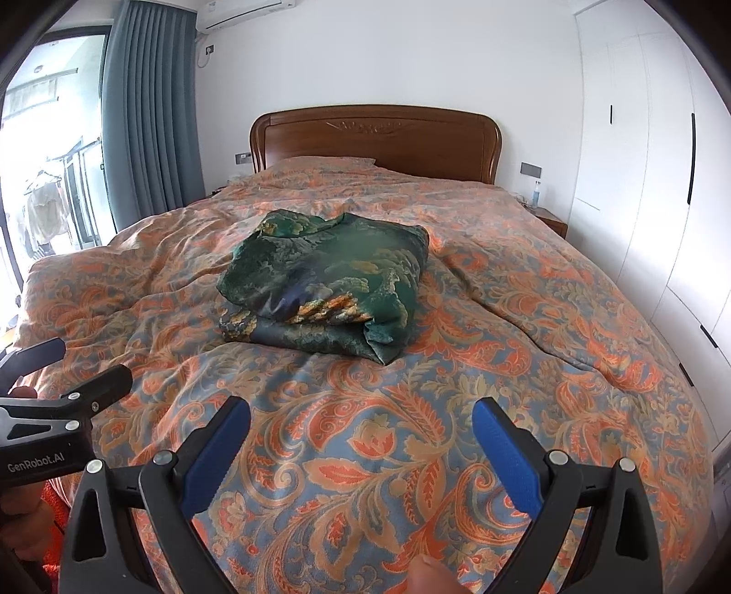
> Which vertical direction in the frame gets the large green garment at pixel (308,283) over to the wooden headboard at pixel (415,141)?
up
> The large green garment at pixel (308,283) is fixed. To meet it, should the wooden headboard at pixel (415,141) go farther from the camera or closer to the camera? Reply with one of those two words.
closer
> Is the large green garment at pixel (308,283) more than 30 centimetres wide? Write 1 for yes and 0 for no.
0
